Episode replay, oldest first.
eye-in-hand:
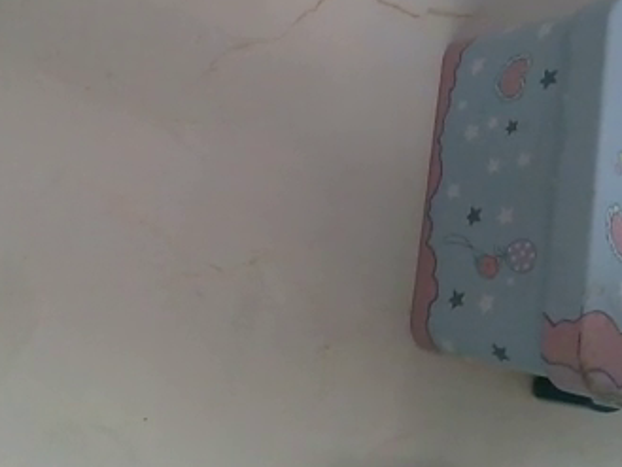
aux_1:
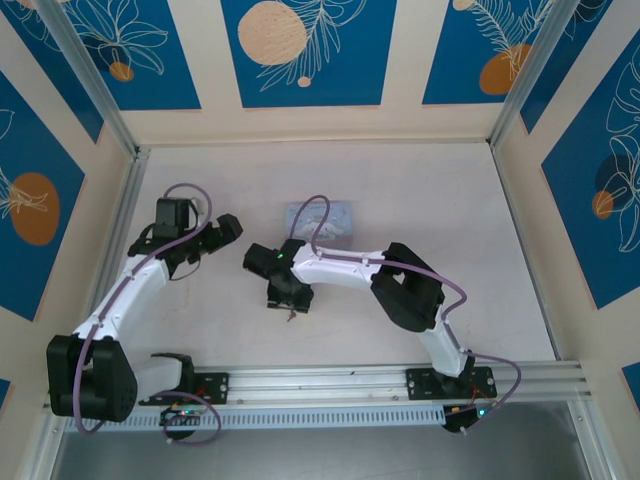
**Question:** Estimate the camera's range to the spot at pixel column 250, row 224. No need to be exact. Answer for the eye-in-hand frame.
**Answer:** Approximately 25 cm.

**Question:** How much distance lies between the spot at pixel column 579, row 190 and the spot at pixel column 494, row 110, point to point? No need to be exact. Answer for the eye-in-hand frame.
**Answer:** Approximately 5 cm.

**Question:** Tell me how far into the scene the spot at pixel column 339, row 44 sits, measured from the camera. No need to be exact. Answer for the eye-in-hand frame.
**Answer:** Approximately 27 cm.

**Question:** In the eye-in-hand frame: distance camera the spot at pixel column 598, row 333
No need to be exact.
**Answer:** Approximately 23 cm.

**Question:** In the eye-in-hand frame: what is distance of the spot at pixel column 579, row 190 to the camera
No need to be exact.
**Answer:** Approximately 23 cm.

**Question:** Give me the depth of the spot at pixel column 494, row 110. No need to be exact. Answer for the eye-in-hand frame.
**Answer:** Approximately 27 cm.

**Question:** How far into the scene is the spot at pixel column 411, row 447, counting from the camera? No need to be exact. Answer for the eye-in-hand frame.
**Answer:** Approximately 29 cm.

